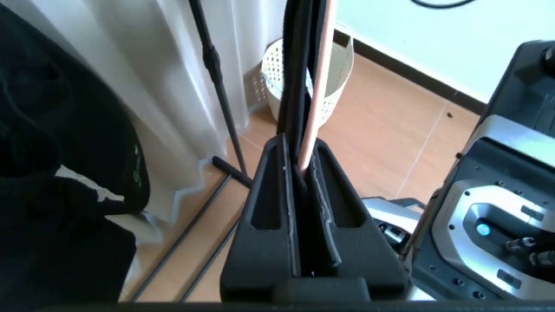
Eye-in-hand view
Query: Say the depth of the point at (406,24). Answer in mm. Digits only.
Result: 1368
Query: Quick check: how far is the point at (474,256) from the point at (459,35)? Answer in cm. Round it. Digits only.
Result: 124
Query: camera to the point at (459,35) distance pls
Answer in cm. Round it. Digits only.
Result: 125
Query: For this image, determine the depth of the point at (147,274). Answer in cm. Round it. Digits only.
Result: 118
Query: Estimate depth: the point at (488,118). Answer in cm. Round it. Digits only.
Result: 46
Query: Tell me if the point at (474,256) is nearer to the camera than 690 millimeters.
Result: Yes
